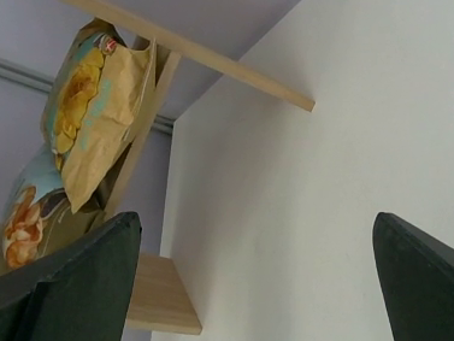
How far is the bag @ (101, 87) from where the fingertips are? ~43.7 centimetres
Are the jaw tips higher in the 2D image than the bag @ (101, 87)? no
